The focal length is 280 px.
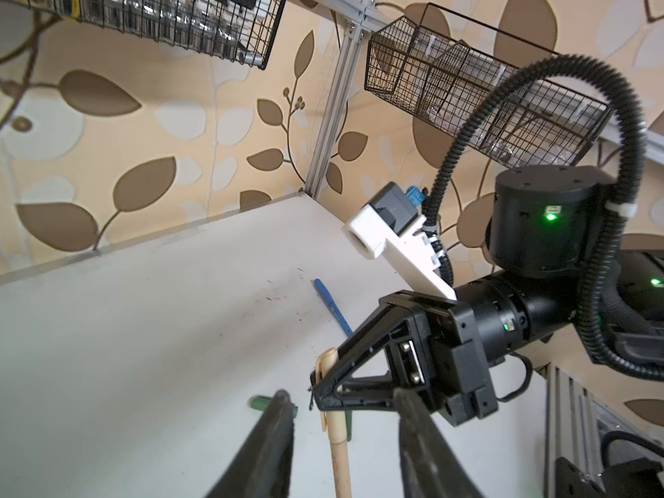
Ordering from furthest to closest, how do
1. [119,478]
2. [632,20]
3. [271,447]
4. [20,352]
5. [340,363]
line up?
[632,20]
[20,352]
[119,478]
[340,363]
[271,447]

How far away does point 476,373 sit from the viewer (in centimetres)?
15.5

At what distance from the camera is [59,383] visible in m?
0.322

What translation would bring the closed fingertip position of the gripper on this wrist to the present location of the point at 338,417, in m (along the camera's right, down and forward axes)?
(0.000, 0.056, 0.094)

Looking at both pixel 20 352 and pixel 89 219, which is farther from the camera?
pixel 89 219

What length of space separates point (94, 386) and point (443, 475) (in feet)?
1.337

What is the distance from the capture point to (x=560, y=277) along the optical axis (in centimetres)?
19.4

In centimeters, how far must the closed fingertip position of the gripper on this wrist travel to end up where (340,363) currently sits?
9.5

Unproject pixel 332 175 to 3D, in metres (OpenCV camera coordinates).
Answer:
(0.003, -0.199, 0.810)

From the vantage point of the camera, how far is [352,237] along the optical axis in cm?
19.2

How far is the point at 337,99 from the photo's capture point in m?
0.695

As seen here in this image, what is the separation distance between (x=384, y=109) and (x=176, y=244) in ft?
1.733

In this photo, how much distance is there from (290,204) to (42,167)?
0.439 m

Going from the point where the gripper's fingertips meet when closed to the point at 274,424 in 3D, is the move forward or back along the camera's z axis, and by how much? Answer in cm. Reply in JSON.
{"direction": "back", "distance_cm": 1.8}

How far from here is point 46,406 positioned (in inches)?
12.01

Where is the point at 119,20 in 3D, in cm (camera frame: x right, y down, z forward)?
(-16.6, -16.8, 22.8)

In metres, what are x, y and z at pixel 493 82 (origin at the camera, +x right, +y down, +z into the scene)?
(0.291, -0.279, 0.482)

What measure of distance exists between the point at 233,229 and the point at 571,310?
56.0cm

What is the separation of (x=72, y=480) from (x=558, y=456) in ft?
2.080

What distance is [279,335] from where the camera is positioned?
442mm

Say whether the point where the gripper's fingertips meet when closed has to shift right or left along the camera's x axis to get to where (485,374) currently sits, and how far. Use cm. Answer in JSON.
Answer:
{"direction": "right", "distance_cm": 8.4}

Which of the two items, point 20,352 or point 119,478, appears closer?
point 119,478

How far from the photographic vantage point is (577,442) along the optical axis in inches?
18.07

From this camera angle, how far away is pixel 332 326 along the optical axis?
48.4cm

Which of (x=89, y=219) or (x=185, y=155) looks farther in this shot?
(x=185, y=155)

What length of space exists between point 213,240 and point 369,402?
0.461 meters

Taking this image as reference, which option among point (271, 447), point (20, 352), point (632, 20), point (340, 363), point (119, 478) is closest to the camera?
point (271, 447)
